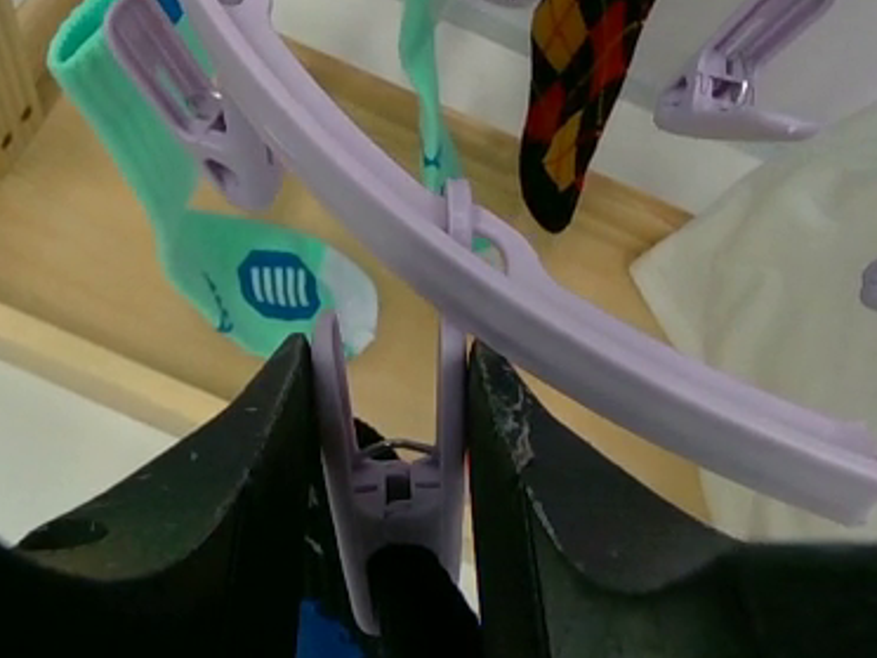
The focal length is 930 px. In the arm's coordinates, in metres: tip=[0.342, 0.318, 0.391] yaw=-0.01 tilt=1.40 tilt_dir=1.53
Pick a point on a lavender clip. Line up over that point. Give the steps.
Lavender clip: pixel (392, 468)
Where the gripper would land: (261, 625)
Error right in the picture ~ 0.000 m
Error up in the picture ~ -0.019 m (as if seen from straight overhead; perspective puts the point's pixel above the landing spot)
Picture right, in the arm's axes = (cos(yaw), sin(yaw)) = (cos(-0.01), sin(-0.01)) = (1.000, -0.010)
Picture up, in the arm's axes = (-sin(yaw), cos(yaw)) = (0.010, 1.000)
Move = error right * picture right + error up * picture up = 0.000 * (1.000, -0.010) + (-0.019) * (0.010, 1.000) = (0.000, -0.019) m
Goal = tip + move = (0.342, 0.318) + (0.000, -0.019) = (0.342, 0.299) m
Length of the move = sqrt(0.000**2 + (-0.019)**2) = 0.019 m
Lined up already (within 0.02 m)? 0.019 < 0.02, so yes
